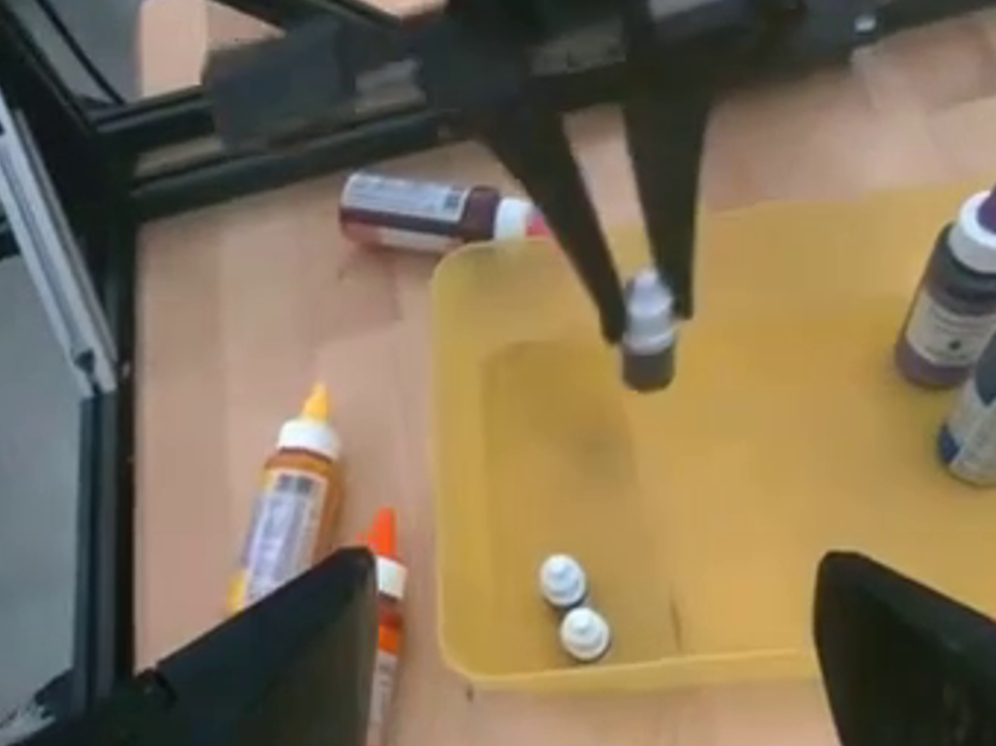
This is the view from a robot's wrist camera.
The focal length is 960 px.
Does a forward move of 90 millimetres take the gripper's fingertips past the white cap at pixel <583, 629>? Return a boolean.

False

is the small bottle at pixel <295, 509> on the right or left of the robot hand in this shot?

Left

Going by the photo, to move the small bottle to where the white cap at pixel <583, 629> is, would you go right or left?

Right

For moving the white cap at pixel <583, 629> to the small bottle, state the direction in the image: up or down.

Up

